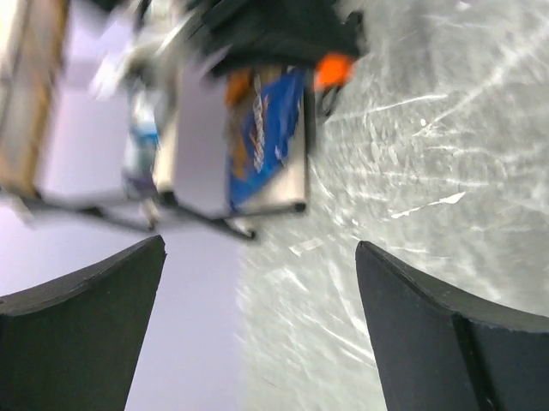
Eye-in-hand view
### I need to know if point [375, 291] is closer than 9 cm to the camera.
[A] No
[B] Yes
[A]

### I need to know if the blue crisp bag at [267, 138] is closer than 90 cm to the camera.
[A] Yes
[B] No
[A]

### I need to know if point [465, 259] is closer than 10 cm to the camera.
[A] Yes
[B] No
[B]

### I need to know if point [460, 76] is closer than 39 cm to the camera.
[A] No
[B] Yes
[B]

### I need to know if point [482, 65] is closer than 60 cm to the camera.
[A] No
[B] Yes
[B]

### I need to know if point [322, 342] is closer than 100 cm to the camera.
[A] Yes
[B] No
[A]

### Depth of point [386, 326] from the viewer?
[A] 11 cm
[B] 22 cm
[A]

